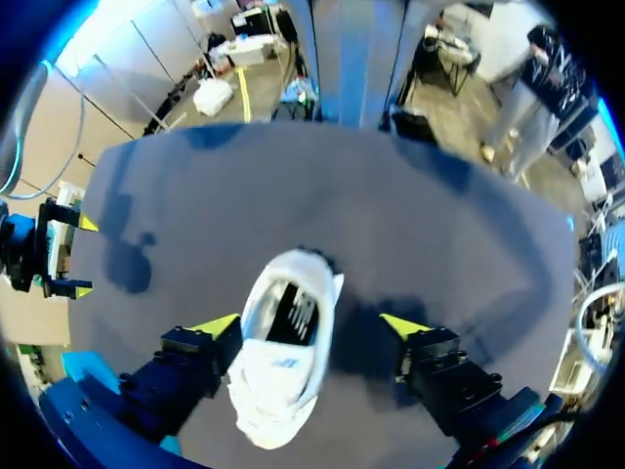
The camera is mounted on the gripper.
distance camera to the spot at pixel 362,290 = 10.4 in.
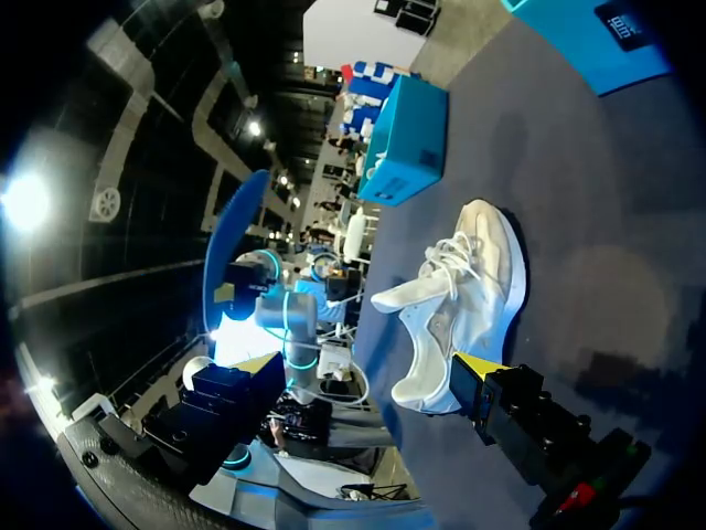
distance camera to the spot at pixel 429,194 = 21.7 in.
